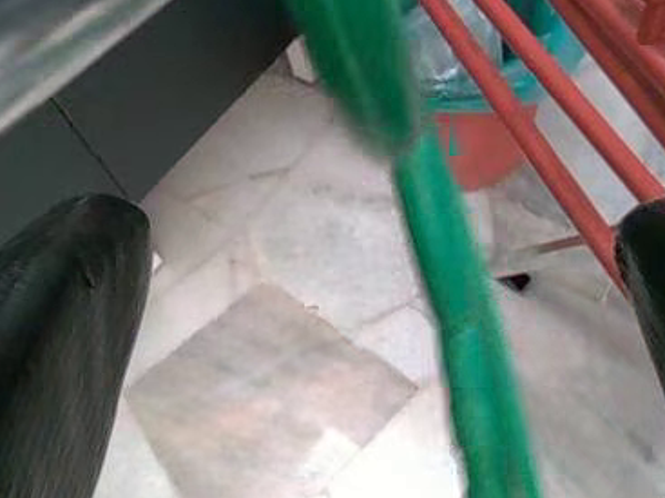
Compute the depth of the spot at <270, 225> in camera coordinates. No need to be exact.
0.99 m
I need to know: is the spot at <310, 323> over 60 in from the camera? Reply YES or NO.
NO
